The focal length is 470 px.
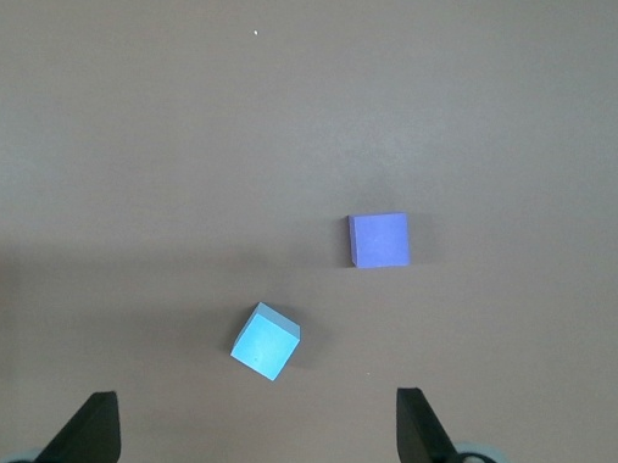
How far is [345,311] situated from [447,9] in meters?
0.40

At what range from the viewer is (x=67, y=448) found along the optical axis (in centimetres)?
11.3

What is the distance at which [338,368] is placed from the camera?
611 millimetres

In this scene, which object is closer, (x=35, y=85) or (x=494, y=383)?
(x=35, y=85)

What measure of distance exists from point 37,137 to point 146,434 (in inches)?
16.08

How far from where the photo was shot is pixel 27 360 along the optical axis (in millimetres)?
598

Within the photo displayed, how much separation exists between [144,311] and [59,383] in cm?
15.0

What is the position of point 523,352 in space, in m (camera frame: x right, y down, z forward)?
(0.275, 0.156, 0.617)

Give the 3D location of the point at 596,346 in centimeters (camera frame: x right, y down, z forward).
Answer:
(36.9, 14.8, 61.8)

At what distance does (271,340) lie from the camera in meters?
0.55

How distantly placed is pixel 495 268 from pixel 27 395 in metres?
0.63

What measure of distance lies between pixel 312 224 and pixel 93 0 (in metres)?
0.39

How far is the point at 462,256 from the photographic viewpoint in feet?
1.99

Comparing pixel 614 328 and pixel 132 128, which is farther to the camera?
pixel 614 328

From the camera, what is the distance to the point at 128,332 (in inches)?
23.57

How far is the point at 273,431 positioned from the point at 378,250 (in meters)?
0.28

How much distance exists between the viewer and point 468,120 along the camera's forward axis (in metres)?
0.59

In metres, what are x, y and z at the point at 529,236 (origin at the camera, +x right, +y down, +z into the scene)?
(0.278, 0.007, 0.605)

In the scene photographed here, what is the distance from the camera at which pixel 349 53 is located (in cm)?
58.1

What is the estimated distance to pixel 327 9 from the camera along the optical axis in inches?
22.69
